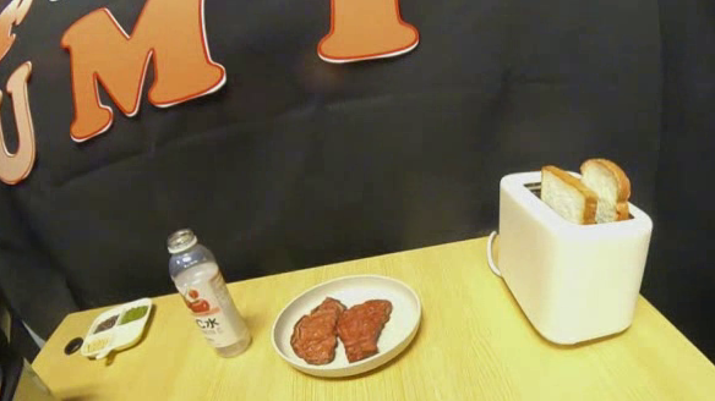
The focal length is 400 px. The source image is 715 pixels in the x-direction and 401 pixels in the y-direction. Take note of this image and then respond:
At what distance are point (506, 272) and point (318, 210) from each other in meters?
0.36

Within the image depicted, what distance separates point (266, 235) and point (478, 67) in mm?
509

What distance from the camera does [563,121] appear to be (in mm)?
661

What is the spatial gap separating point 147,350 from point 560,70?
914mm

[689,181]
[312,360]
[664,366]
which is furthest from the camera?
[689,181]

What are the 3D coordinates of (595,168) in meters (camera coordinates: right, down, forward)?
(0.255, -0.050, 0.376)

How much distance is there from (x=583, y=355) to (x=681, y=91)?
631 mm

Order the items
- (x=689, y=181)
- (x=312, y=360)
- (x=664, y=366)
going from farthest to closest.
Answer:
(x=689, y=181) → (x=312, y=360) → (x=664, y=366)

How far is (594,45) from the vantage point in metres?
0.60

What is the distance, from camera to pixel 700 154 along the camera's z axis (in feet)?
1.75

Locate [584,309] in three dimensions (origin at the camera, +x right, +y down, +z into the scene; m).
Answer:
(0.229, 0.123, 0.338)

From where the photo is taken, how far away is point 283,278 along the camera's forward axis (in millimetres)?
695

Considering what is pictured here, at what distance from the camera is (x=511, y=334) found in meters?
0.41

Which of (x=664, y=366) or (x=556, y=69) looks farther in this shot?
(x=556, y=69)

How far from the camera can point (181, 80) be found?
2.064ft

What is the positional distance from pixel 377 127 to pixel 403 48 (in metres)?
0.16

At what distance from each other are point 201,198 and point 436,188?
440 millimetres

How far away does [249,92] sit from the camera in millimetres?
647

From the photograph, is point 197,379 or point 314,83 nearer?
point 197,379

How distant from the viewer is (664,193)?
638mm

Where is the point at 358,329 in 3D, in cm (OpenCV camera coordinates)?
(-0.4, 18.2, 47.3)

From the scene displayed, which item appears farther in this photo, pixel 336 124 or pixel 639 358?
pixel 336 124

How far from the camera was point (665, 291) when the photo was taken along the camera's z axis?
25.51 inches
